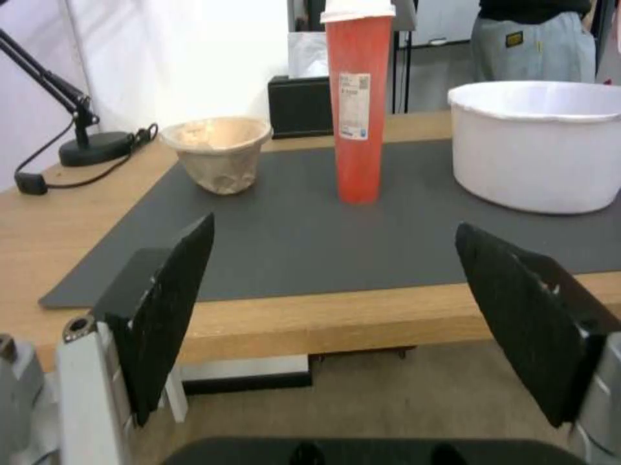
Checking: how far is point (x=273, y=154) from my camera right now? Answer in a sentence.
Along the camera's viewing axis, point (x=273, y=154) is 61.3 cm out.
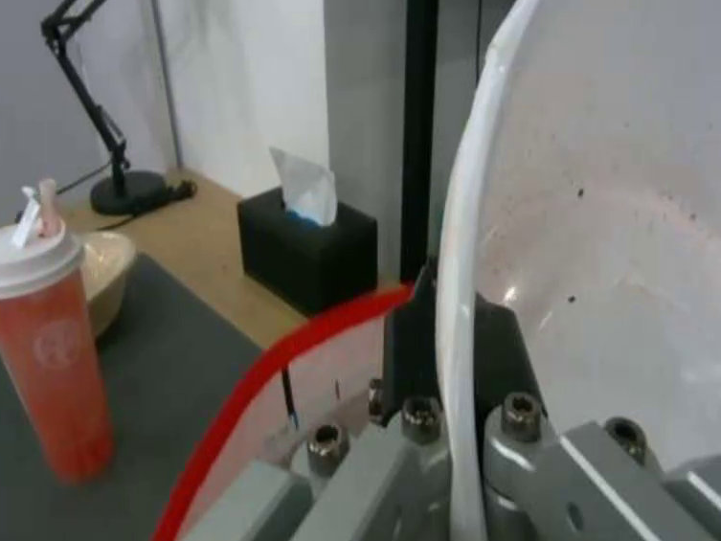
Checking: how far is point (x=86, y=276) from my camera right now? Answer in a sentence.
Along the camera's viewing axis, point (x=86, y=276) is 73.4 cm out.
